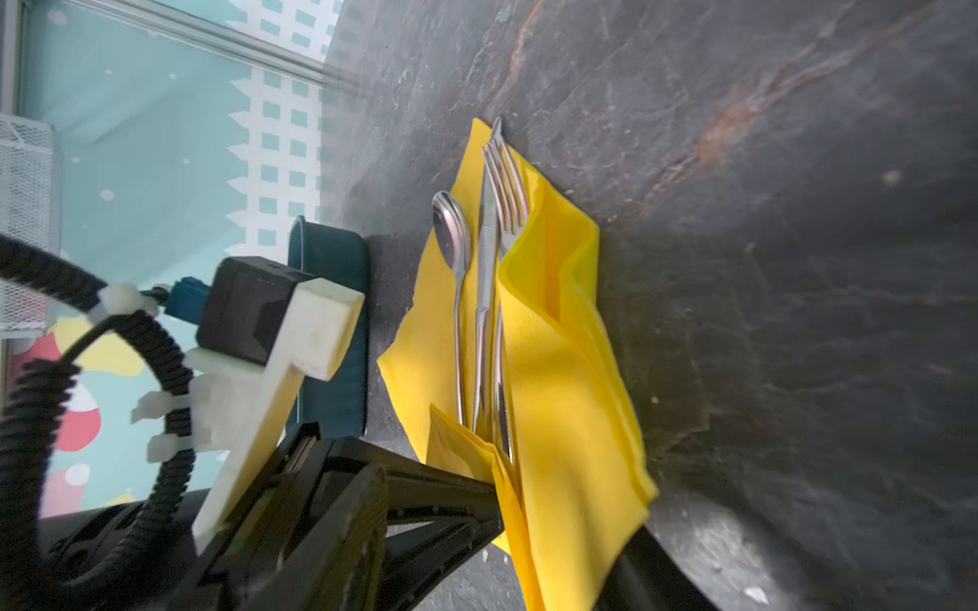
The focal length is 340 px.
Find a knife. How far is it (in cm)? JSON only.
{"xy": [487, 202], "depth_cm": 18.2}
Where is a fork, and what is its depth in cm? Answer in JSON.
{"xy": [504, 174], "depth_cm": 16.8}
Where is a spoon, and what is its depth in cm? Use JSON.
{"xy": [453, 236], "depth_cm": 19.6}
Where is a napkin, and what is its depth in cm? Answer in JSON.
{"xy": [578, 493], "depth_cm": 8.0}
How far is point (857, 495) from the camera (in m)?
0.072
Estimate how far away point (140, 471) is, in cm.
56.9
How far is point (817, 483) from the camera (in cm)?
7.7
